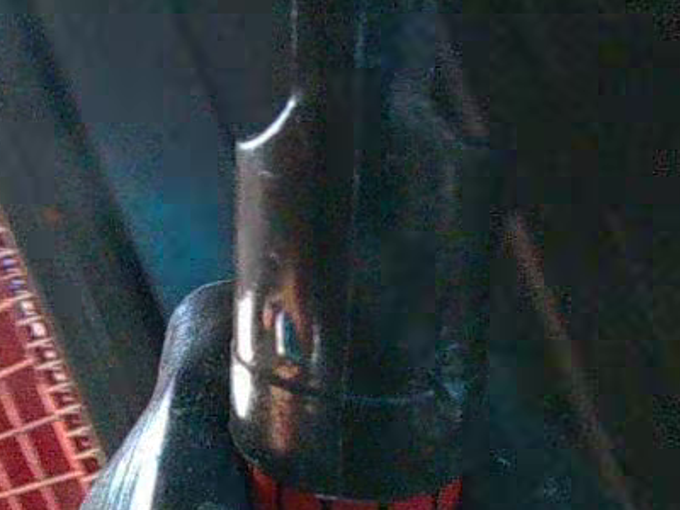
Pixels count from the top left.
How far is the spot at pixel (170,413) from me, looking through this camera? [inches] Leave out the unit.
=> 2.5
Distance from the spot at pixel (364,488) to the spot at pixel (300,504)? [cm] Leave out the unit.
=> 0.6
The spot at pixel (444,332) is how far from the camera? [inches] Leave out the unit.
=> 2.3
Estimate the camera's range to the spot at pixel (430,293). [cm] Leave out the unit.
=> 5.7
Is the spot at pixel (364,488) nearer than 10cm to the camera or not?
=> Yes.
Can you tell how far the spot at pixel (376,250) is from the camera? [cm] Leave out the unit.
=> 5.6
